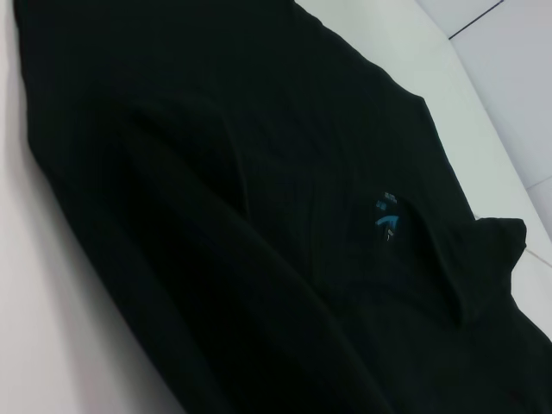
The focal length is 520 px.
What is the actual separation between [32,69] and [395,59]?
1.778 ft

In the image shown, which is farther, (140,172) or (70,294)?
(140,172)

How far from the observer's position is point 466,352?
39.8cm

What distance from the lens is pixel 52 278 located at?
0.185 m

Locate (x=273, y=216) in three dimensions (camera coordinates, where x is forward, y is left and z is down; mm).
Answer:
(295, -2, 4)

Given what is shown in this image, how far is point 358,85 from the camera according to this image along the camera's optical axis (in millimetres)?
511

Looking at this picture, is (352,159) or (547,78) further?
(547,78)

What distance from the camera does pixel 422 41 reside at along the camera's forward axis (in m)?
0.859

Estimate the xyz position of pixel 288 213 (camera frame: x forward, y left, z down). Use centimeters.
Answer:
(30.7, -1.1, 0.2)

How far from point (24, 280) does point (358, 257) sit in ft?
0.723

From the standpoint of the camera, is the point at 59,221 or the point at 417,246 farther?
the point at 417,246

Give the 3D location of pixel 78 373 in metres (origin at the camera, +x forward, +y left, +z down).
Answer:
(0.176, 0.064, 0.054)

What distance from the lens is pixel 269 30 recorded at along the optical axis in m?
0.422

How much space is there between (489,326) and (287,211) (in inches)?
9.79

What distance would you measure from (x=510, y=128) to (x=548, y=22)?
0.197 meters

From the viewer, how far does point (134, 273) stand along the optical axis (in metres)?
0.206

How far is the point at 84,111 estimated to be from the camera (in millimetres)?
230

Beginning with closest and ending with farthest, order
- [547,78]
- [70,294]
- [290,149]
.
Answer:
[70,294], [290,149], [547,78]

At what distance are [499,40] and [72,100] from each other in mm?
968

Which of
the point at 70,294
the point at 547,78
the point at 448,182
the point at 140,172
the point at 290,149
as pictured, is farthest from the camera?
the point at 547,78

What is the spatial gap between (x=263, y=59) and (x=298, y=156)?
0.087 meters

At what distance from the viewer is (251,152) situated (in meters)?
0.315

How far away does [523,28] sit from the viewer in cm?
97.4
